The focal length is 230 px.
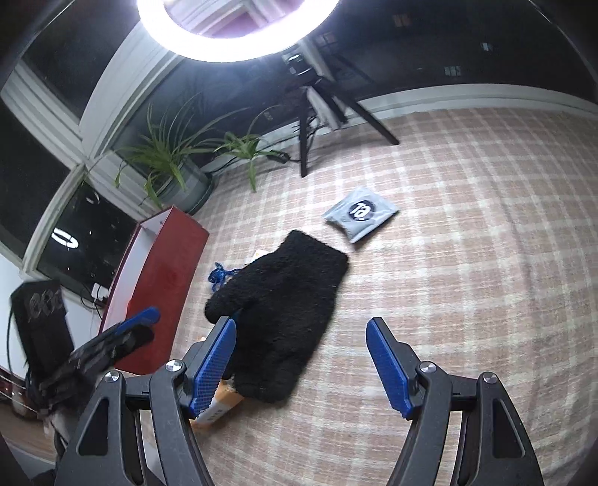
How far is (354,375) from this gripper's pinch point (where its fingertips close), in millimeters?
121

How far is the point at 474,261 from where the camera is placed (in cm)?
19.2

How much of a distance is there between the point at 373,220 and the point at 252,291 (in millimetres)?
165

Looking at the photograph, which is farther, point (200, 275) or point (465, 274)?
point (200, 275)

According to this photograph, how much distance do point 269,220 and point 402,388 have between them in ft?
1.113

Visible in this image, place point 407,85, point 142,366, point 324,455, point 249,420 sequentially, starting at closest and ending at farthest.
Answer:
1. point 324,455
2. point 249,420
3. point 142,366
4. point 407,85

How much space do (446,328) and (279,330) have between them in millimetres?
175

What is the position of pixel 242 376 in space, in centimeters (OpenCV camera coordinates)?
(-6.3, 12.8, 22.8)

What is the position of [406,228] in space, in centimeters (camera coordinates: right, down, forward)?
(12.6, -3.7, 25.0)

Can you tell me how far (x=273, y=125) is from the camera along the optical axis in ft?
1.582

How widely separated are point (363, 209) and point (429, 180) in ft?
0.340

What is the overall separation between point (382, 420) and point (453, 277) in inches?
6.23

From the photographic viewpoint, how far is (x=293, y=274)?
0.843 feet

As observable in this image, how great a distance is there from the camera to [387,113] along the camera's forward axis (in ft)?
1.208

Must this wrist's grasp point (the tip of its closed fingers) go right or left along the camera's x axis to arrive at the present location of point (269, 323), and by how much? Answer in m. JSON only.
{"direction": "left", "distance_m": 0.033}

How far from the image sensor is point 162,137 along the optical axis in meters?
0.432

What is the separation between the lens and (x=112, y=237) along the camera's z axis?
0.641m

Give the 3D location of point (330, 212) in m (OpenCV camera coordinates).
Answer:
(0.043, -0.064, 0.306)

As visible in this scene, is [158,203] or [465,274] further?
[158,203]

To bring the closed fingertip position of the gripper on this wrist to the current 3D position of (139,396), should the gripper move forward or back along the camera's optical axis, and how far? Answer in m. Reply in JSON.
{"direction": "back", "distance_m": 0.075}

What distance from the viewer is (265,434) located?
0.691 ft

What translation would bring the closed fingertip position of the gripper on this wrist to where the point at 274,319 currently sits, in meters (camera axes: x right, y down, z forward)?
(-0.029, 0.029, 0.117)

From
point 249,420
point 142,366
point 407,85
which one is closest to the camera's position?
point 249,420

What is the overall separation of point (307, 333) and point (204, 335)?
188mm

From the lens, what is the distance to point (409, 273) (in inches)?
8.90

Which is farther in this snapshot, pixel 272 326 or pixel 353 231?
pixel 353 231

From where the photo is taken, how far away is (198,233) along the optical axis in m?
0.426
